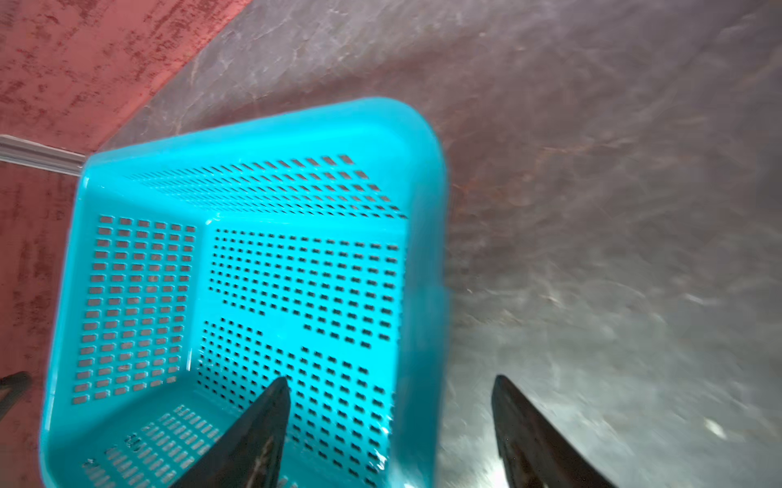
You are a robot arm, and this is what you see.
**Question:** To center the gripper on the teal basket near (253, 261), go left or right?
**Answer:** Left

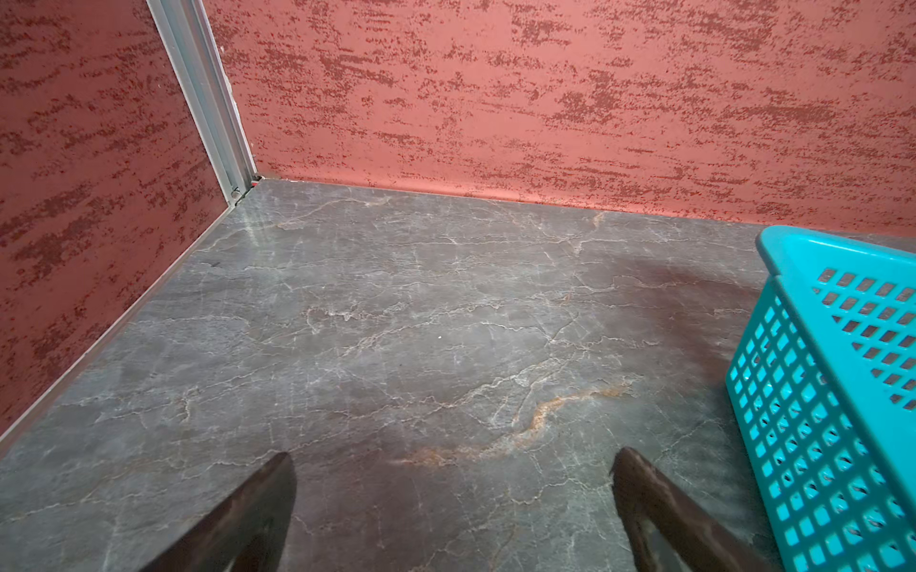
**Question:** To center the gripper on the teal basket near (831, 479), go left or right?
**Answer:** Right

